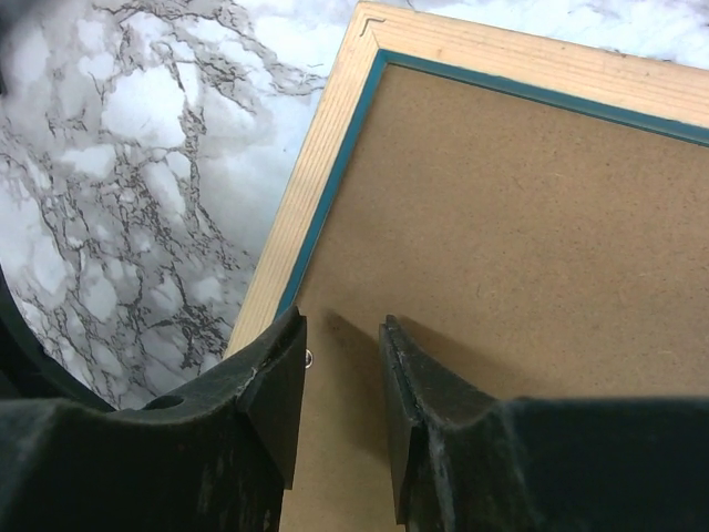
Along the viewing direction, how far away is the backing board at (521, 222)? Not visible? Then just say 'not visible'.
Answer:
I'd estimate 138 mm.
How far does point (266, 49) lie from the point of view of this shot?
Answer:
It's roughly 188 mm from the lens.
